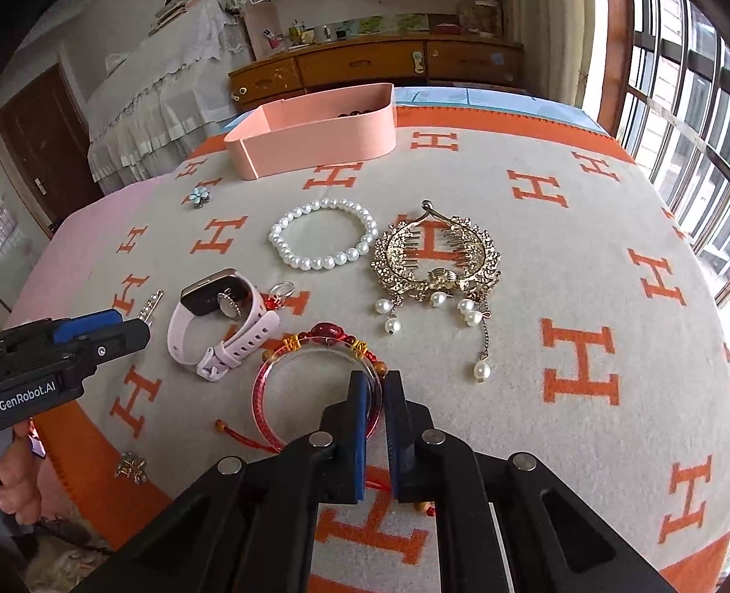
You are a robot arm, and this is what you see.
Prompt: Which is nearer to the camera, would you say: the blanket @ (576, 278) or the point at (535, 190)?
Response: blanket @ (576, 278)

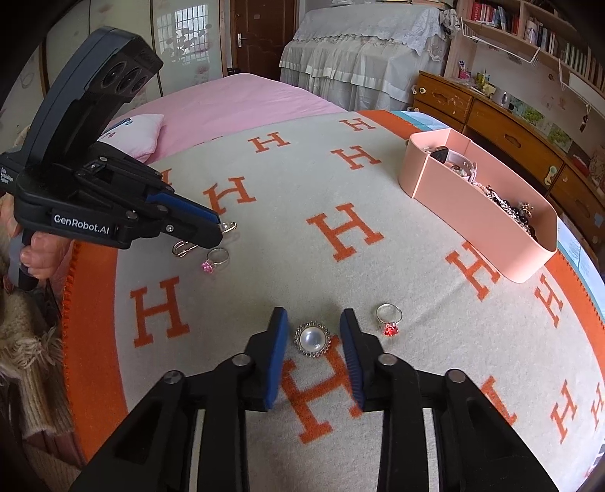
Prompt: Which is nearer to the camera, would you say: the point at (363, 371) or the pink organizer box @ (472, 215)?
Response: point at (363, 371)

